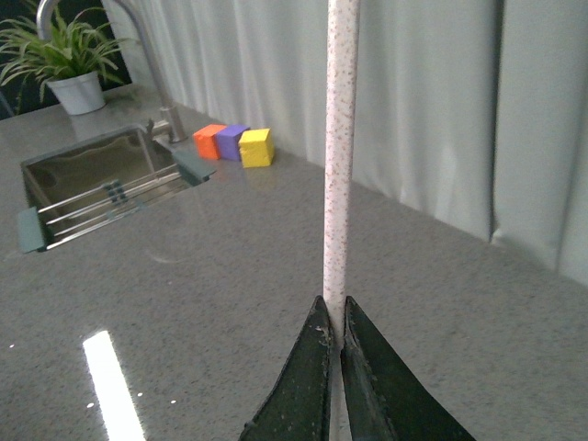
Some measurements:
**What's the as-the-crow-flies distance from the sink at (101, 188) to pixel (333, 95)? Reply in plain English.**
About 0.903 meters apart.

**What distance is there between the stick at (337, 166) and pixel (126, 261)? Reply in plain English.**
approx 0.582 meters

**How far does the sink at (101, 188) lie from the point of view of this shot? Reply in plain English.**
Looks like 0.851 meters.

